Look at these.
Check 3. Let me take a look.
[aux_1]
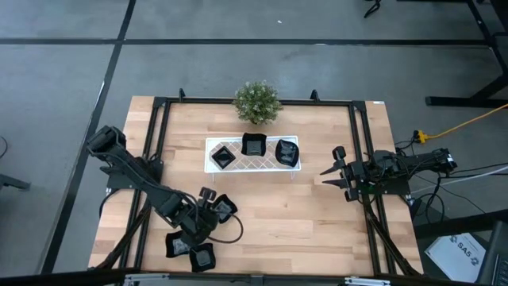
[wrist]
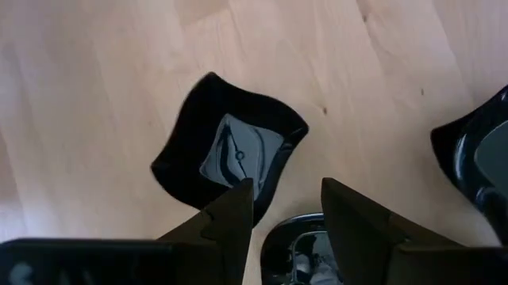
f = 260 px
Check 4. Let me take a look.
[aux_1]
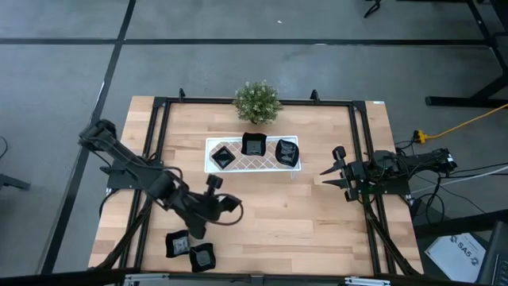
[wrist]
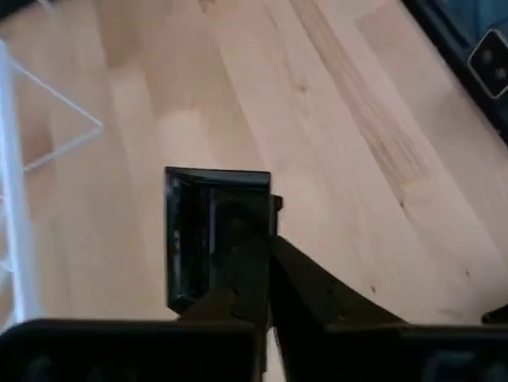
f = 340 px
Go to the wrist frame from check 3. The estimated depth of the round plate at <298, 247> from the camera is 18.5 cm.
